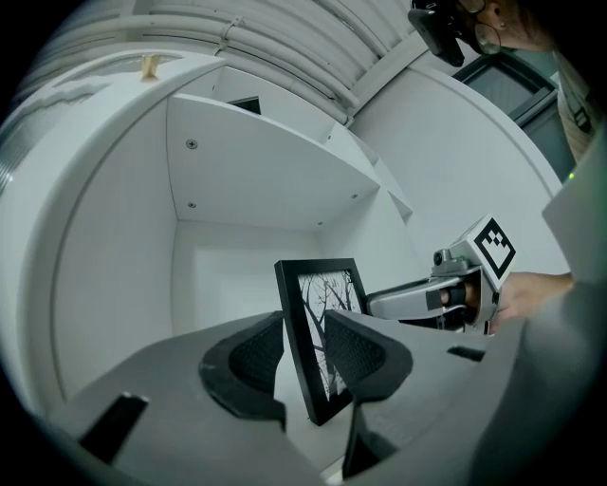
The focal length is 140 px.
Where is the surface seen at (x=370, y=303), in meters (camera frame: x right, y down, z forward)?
(0.074, 0.069, 0.146)

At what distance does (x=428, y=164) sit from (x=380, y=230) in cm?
76.5

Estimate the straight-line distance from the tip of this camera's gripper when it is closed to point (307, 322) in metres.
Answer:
0.01

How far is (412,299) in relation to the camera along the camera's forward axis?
11.7 centimetres

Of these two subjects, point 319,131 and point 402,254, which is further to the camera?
point 319,131

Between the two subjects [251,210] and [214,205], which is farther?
[251,210]

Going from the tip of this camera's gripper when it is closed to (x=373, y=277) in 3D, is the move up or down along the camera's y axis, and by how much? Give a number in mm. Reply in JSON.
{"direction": "down", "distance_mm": 31}

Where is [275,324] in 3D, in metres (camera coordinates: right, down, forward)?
(-0.021, 0.059, 0.092)

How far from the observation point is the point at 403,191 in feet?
2.50

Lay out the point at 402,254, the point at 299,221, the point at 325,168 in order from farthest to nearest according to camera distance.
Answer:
the point at 299,221, the point at 402,254, the point at 325,168

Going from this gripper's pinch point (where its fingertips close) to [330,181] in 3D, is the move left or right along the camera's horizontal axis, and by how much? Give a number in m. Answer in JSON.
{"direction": "right", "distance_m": 0.042}

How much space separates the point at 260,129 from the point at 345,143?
0.35 meters

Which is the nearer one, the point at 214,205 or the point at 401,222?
the point at 214,205

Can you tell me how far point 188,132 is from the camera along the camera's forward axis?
11.6cm

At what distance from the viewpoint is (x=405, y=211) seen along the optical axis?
451 millimetres

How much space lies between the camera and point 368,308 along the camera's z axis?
0.15 meters

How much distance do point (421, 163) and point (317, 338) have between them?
40.85 inches

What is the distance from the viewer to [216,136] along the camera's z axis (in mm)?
136

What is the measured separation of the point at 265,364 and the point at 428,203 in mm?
964

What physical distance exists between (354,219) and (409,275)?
0.614 ft

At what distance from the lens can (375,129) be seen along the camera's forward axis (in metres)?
0.88

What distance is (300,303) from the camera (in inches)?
4.45

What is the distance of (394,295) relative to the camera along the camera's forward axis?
13.0cm

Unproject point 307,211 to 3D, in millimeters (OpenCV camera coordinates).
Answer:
(8, -74, 341)

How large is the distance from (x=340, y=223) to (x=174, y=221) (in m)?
0.40

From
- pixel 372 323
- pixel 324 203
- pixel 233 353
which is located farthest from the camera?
pixel 324 203

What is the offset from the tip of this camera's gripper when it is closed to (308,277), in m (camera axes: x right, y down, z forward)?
(-0.004, -0.023, 0.010)
